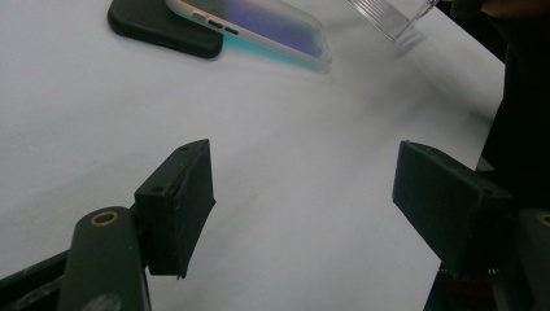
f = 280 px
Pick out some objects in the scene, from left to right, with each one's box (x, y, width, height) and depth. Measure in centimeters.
- black phone case: [108, 0, 115, 58], 19.5 cm
- translucent phone case: [166, 0, 165, 71], 25.7 cm

